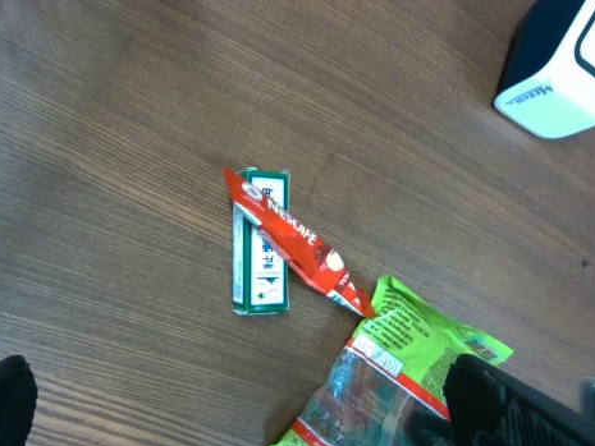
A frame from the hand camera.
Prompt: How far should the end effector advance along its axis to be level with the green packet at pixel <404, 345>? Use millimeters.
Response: 174

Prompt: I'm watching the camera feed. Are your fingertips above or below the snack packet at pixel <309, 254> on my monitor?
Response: Below.

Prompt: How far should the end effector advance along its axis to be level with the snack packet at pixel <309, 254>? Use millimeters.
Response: 177

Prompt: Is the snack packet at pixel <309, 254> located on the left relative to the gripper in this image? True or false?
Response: False.

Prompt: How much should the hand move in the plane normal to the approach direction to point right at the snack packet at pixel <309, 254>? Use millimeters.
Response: right 45, down 67

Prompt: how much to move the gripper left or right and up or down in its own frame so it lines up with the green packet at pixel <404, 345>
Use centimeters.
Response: right 12.3, down 14.4

